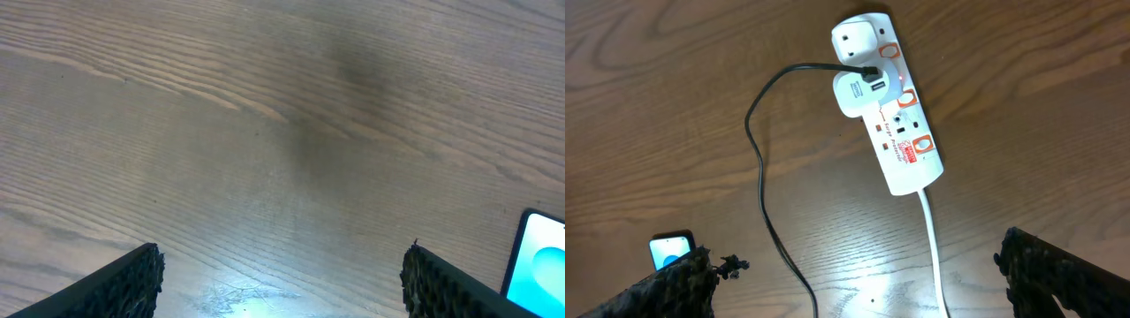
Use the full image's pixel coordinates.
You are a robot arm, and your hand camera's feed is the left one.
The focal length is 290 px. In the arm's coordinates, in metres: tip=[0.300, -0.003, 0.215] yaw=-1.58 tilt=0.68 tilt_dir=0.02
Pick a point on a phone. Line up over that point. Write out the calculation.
Phone: at (539, 260)
Spot straight below the gripper: (287, 235)
Error right in the picture ≈ 0.259 m
Error up in the picture ≈ -0.022 m
Picture right, in the arm's axes = (cos(yaw), sin(yaw)) = (cos(-1.58), sin(-1.58)) = (-0.009, -1.000)
Picture up, in the arm's axes = (-sin(yaw), cos(yaw)) = (1.000, -0.009)
Move = error right × picture right + error up × picture up = 0.259 × (-0.009, -1.000) + (-0.022) × (1.000, -0.009) = (-0.024, -0.259) m
Target = tip + move = (0.300, -0.003) + (-0.024, -0.259) = (0.276, -0.262) m
Length of the move = √((-0.024)² + (-0.259)²) = 0.260 m
Lined up already (within 0.02 m)? 0.260 ≥ 0.02, so no
